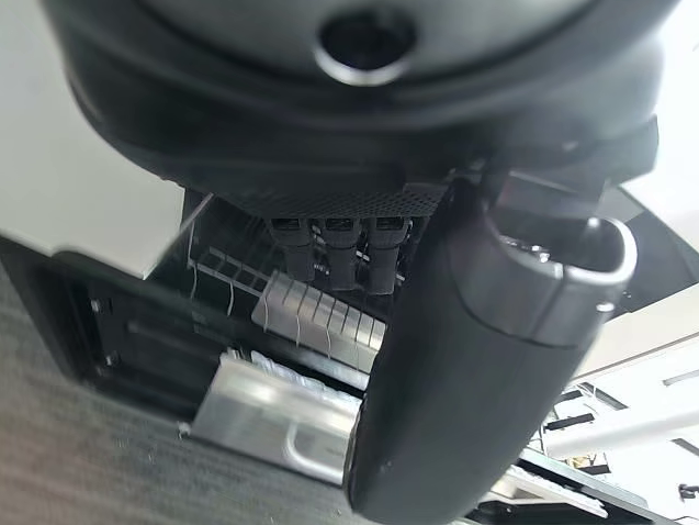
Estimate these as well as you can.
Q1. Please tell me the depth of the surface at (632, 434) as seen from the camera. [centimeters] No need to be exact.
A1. About 55 cm

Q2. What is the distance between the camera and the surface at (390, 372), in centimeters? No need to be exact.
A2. About 7 cm

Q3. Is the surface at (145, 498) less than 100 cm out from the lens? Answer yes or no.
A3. Yes

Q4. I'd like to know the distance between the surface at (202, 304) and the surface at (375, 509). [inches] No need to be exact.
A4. About 6 in

